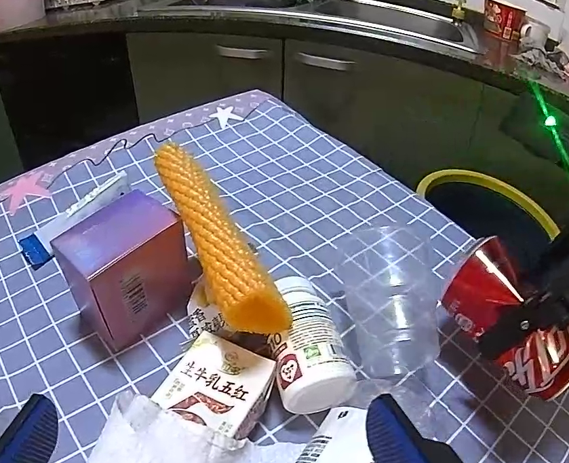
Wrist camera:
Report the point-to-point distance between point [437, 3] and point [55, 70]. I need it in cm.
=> As the crow flies, point [437, 3] to point [55, 70] is 115.1 cm.
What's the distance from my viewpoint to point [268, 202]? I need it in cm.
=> From the look of it, point [268, 202] is 41.9 cm from the camera.
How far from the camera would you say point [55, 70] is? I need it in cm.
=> Point [55, 70] has a depth from the camera of 103.0 cm.
